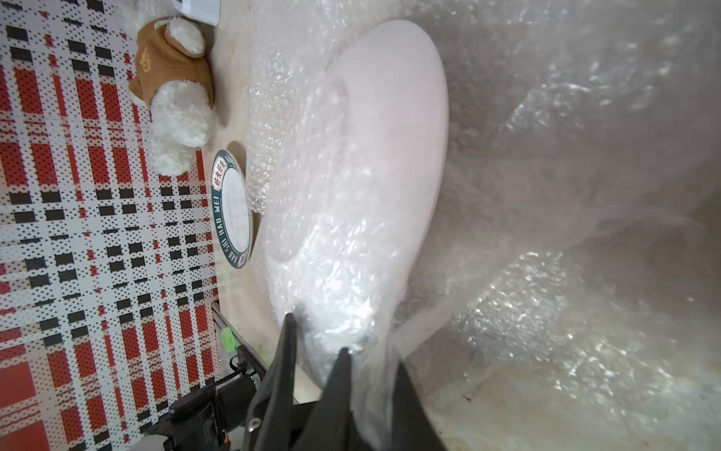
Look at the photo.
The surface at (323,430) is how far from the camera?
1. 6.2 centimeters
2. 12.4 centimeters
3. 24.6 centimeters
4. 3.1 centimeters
1
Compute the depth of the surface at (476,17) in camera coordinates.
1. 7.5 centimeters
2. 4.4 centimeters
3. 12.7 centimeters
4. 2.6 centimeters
3
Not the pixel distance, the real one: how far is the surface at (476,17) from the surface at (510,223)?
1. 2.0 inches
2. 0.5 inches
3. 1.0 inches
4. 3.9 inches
4
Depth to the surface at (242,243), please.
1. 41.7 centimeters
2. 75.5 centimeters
1
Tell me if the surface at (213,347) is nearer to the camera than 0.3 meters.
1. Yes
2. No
2
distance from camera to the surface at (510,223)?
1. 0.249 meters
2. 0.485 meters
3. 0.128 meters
3
